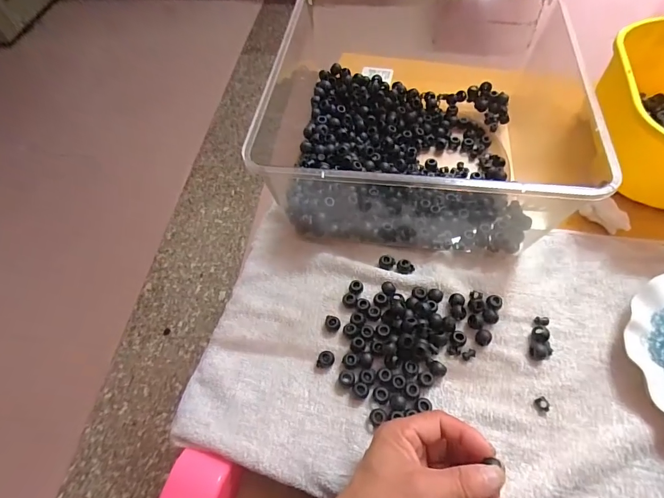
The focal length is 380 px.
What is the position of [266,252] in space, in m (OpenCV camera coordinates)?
(-0.076, 0.005, 0.437)

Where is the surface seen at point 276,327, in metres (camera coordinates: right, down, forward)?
(-0.057, 0.082, 0.392)

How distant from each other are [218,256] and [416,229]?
2.482 ft

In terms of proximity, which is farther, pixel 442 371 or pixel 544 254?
pixel 544 254

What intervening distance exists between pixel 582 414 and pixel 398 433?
0.179 m

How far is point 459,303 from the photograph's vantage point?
0.380 meters

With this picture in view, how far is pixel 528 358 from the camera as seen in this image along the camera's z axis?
36.1 centimetres

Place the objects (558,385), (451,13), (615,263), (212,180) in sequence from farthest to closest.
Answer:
(451,13) → (212,180) → (615,263) → (558,385)

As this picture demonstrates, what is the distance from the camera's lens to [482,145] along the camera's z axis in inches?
19.59

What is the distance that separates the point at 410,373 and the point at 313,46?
4.877 ft

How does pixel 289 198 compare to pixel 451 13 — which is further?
pixel 451 13

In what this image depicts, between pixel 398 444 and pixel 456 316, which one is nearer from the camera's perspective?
pixel 398 444

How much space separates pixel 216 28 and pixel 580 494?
1988 millimetres

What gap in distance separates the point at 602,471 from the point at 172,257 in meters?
1.002

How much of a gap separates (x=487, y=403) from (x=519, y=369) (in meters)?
0.047

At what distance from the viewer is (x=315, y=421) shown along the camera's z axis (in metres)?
0.343

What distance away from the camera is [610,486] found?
30.7 centimetres

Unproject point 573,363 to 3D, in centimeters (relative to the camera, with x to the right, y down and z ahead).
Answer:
(22.7, 10.8, 35.3)

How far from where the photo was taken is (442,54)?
61.92 inches

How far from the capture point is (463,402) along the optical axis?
34.4 centimetres

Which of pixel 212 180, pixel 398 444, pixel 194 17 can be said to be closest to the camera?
pixel 398 444

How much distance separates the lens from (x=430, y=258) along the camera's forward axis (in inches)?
16.51

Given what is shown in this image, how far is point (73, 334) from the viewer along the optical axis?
2.496ft
